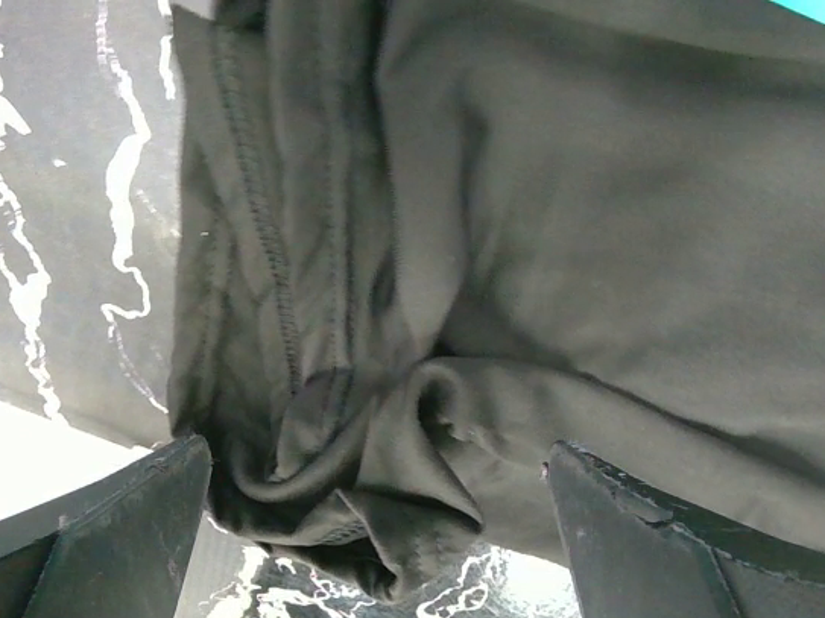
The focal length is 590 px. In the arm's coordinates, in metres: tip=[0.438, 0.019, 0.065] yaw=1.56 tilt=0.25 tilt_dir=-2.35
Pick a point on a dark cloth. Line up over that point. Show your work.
Dark cloth: at (491, 231)
Spot straight below the gripper: (390, 403)
Offset right in the image ~ 0.022 m
Offset up in the image ~ 0.037 m
Image right, in the arm's axes = (cos(yaw), sin(yaw)) = (cos(1.56), sin(1.56)) = (0.011, 1.000)
Image up, in the arm's axes = (-sin(yaw), cos(yaw)) = (-1.000, 0.011)
Move = offset right * image right + offset up * image up = 0.022 * (0.011, 1.000) + 0.037 * (-1.000, 0.011) = (-0.037, 0.022) m
Target = tip + move = (0.438, 0.019) + (-0.037, 0.022) = (0.401, 0.041) m
Length of the move = sqrt((-0.037)**2 + 0.022**2) = 0.043 m
Lined up to begin with (within 0.02 m)? 0.043 >= 0.02, so no
